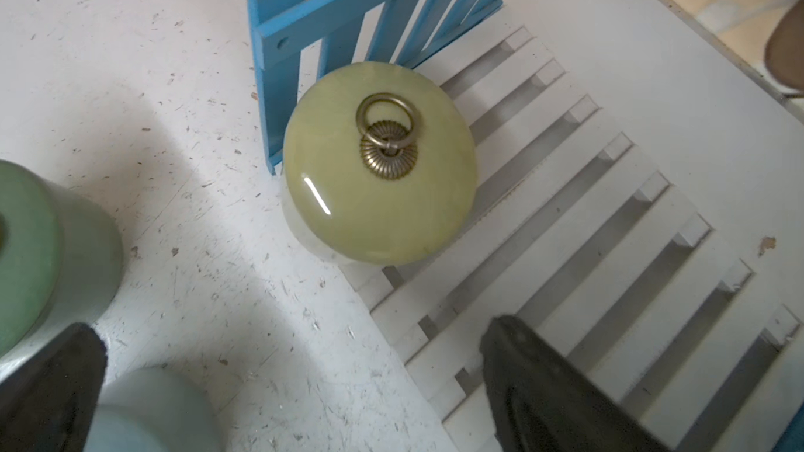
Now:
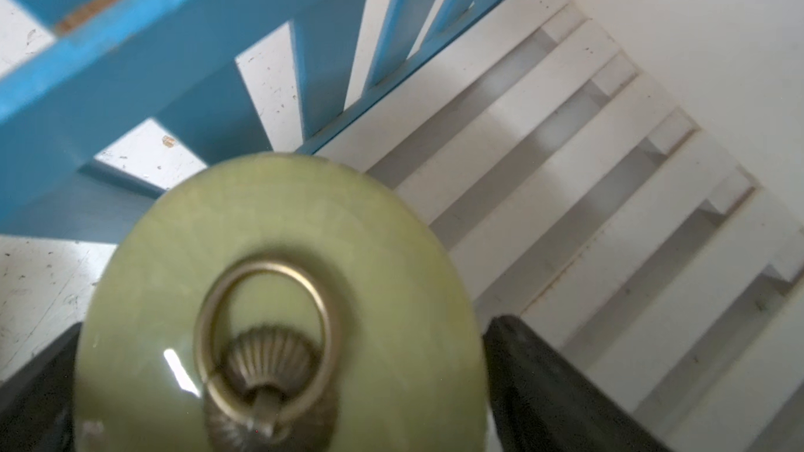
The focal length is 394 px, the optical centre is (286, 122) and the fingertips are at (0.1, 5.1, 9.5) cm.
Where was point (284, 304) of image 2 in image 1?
[392, 114]
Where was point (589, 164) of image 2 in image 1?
[531, 127]
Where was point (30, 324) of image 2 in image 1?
[157, 210]
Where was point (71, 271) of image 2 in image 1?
[187, 177]
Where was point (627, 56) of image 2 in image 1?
[558, 62]
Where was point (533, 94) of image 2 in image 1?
[497, 81]
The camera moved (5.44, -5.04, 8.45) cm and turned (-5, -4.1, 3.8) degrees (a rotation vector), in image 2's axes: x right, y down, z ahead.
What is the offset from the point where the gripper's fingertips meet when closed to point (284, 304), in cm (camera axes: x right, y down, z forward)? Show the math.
Match in image 1: (392, 114)
Lens distortion: small
With the camera's turn undone = (392, 114) rotated by (5, 4.1, -3.8) degrees = (422, 71)
Shift in y = 71 - 304 = -233 px
Pixels from centre = 71 - 122 = -51 px
Depth = (focal length * move down - pixels from centre * move ahead) / shift = (394 * (-5.04) - (-51) * 8.45) / (-233) = (-1985.76 - (-430.95)) / (-233) = -1554.81 / (-233) = 6.7 cm
Right of the camera ≈ 0.0 cm
Down from the camera ≈ 2.9 cm
Offset = (right, down, depth) - fingertips = (0.0, 2.9, 6.7) - (0.1, 5.1, 9.5) = (-0.1, -2.2, -2.8) cm
Would closing now pinch that exact spot? no
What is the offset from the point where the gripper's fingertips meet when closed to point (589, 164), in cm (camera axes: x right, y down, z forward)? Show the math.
Match in image 1: (531, 127)
Lens distortion: small
With the camera's turn undone = (531, 127) rotated by (5, 4.1, -3.8) degrees = (572, 74)
Shift in y = 74 - 164 = -90 px
Pixels from centre = 74 - 122 = -48 px
Depth = (focal length * move down - pixels from centre * move ahead) / shift = (394 * (-5.04) - (-48) * 8.45) / (-90) = (-1985.76 - (-405.6)) / (-90) = -1580.16 / (-90) = 17.6 cm
Right of the camera = (x - centre x) * depth / focal length = (589 - 286) * 17.6 / 394 = 13.5 cm
Down from the camera = (y - centre y) * depth / focal length = (164 - 122) * 17.6 / 394 = 1.9 cm
Offset = (right, down, depth) - fingertips = (13.5, 1.9, 17.6) - (0.1, 5.1, 9.5) = (13.4, -3.2, 8.1) cm
Would closing now pinch that exact spot? no
